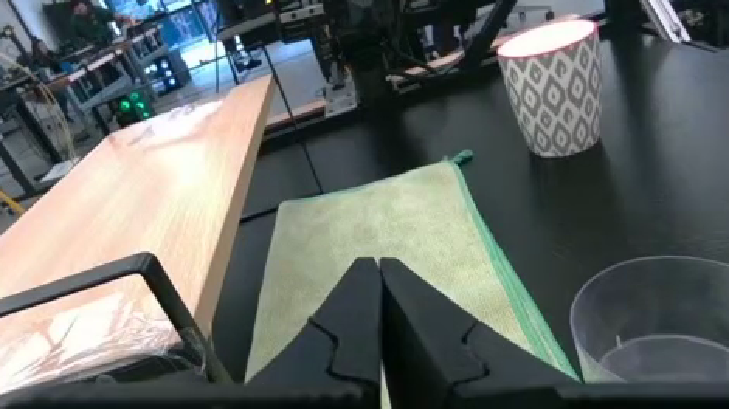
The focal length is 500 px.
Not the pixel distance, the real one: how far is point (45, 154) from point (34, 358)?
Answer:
~442.8 cm
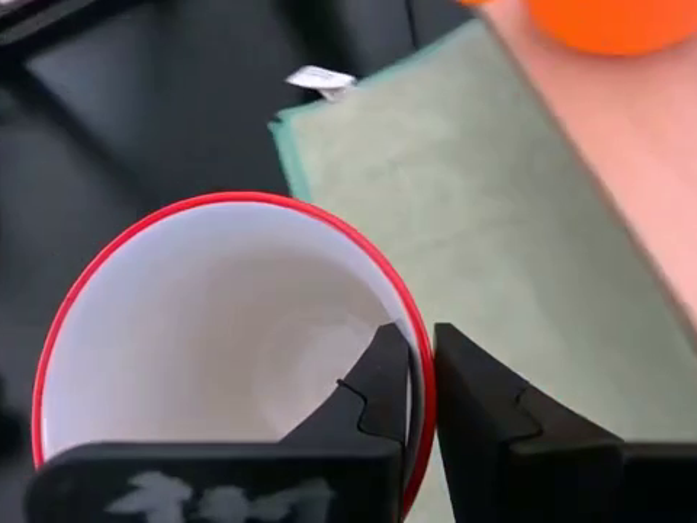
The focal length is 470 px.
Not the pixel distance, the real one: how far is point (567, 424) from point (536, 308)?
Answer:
~25.4 cm
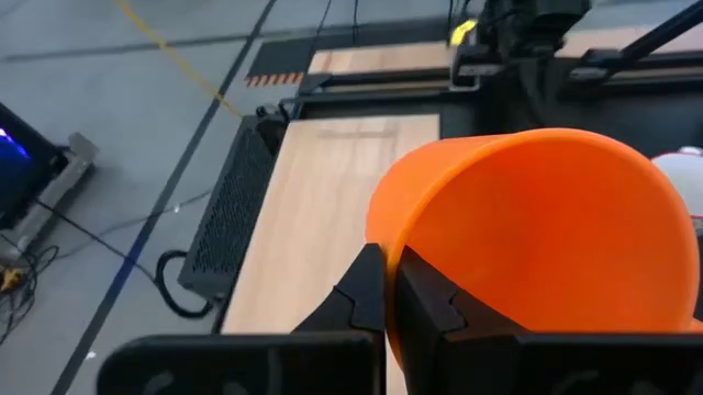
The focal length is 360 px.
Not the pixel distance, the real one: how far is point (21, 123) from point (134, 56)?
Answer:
~128.2 cm
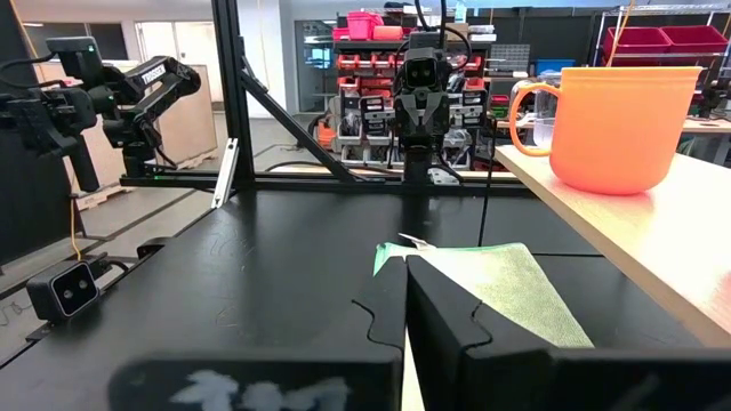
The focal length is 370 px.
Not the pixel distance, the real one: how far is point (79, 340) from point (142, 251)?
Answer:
~20.0 cm
